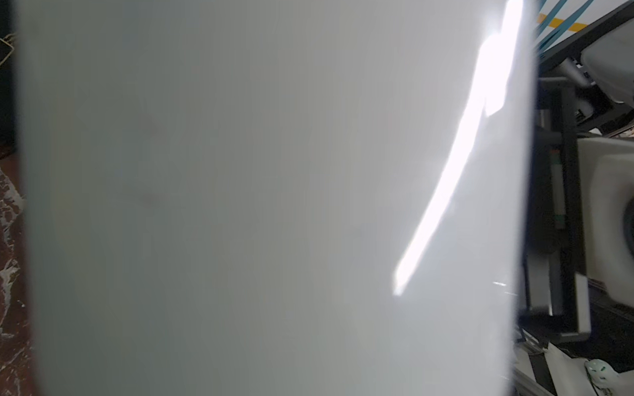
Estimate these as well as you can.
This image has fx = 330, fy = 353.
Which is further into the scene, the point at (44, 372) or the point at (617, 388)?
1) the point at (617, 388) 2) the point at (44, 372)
1)

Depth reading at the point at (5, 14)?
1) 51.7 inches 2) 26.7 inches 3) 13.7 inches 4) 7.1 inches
3)

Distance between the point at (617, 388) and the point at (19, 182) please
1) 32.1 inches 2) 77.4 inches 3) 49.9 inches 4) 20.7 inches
3)

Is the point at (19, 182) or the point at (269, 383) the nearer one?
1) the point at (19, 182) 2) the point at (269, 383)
2)

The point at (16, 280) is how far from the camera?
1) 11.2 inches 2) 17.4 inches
1)

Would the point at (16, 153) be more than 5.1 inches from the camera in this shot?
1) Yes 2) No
1)

